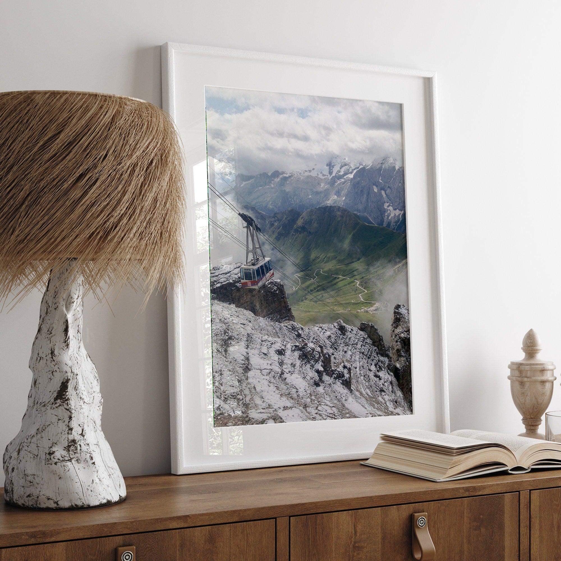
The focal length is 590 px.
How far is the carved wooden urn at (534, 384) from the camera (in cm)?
151.9
